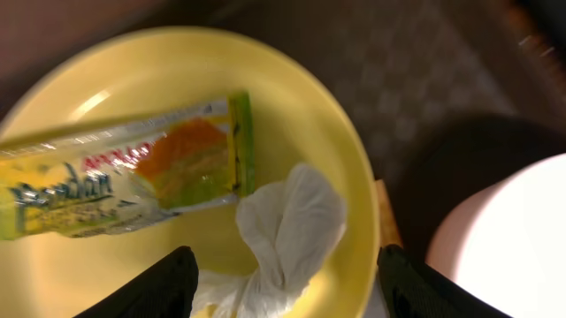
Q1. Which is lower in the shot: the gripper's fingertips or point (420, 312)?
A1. Point (420, 312).

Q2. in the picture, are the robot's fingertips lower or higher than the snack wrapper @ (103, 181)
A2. Lower.

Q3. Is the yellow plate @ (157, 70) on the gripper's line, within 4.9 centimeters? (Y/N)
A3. N.

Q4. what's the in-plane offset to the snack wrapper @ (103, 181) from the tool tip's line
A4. Left: 8.9 centimeters / up: 0.1 centimeters.

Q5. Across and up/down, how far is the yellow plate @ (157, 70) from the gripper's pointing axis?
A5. Left: 6.7 centimeters / up: 4.8 centimeters.

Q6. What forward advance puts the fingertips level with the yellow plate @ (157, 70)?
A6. About 8.6 centimeters.

